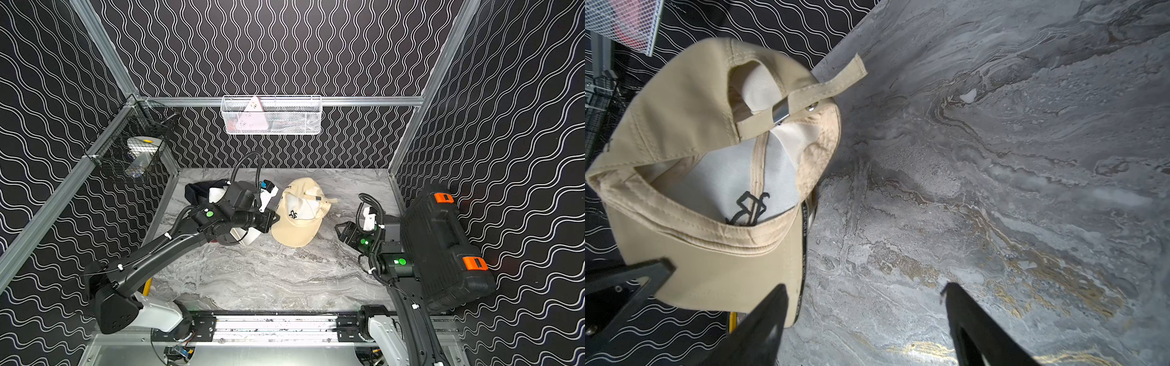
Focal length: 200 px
Input: In this picture, how far from the camera is the metal buckle at [782, 113]? Answer in a sentence.
Output: It's 17 cm away.
Input: Do the fingers need to come up or go down in the wrist cam's view to aim at the metal buckle at [782, 113]? Answer in a sentence.
Output: It has to go up to point at the metal buckle at [782, 113].
Input: How far do I need to slide sideways to line up with the metal buckle at [782, 113]? Answer in a sentence.
Output: It comes to 7 cm left.
